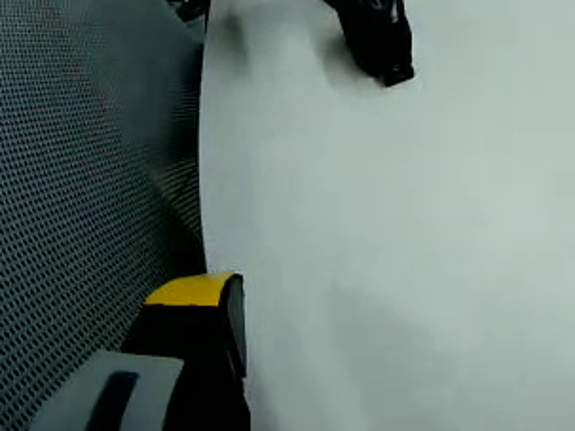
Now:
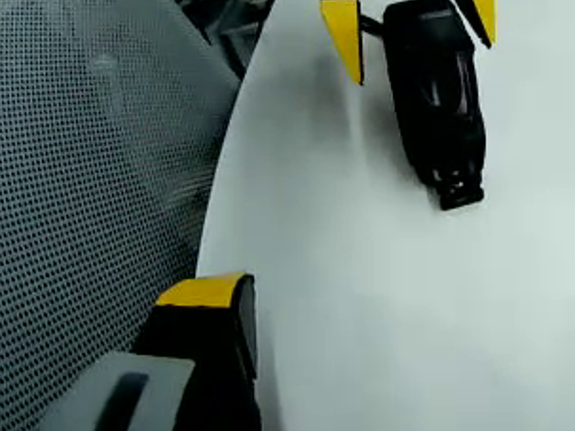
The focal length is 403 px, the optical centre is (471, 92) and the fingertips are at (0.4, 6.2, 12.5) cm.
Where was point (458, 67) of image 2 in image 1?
out of view
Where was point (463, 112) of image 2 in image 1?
[395, 20]
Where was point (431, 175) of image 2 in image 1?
[377, 70]
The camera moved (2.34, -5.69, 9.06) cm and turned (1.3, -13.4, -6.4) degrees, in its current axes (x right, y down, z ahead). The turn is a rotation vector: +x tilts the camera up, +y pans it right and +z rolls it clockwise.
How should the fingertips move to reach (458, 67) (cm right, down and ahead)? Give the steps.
In image 1: out of view, so can't triangulate
Estimated depth: about 19.7 cm
Right of the camera = (x - centre x) * depth / focal length = (458 - 471) * 19.7 / 403 = -0.6 cm
Down from the camera = (y - centre y) * depth / focal length = (67 - 92) * 19.7 / 403 = -1.2 cm
Offset = (right, down, depth) - fingertips = (-0.6, -1.2, 19.7) - (0.4, 6.2, 12.5) = (-1.0, -7.4, 7.2) cm
Between the fingers? no
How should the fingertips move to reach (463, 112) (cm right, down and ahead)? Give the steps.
In image 1: (395, 20)
Lens distortion: small
With the camera's turn undone = (395, 20) rotated by (-1.3, 13.4, 6.4) degrees = (498, 28)
Shift in y = 28 - 112 = -84 px
Pixels from centre = 28 - 92 = -64 px
Depth = (focal length * move down - pixels from centre * move ahead) / shift = (403 * (-5.69) - (-64) * 9.06) / (-84) = (-2293.07 - (-579.84)) / (-84) = -1713.23 / (-84) = 20.4 cm
Right of the camera = (x - centre x) * depth / focal length = (463 - 471) * 20.4 / 403 = -0.4 cm
Down from the camera = (y - centre y) * depth / focal length = (112 - 92) * 20.4 / 403 = 1.0 cm
Offset = (right, down, depth) - fingertips = (-0.4, 1.0, 20.4) - (0.4, 6.2, 12.5) = (-0.8, -5.2, 7.9) cm
Between the fingers? no
